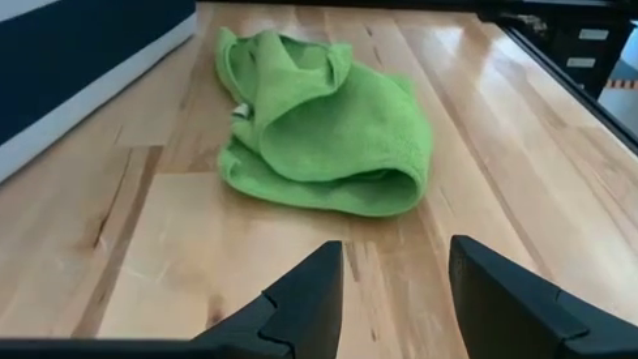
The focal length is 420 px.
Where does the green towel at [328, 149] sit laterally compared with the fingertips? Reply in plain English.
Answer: 2.8 cm left, roughly.
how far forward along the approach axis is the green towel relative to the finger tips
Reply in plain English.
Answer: Approximately 16.0 cm.
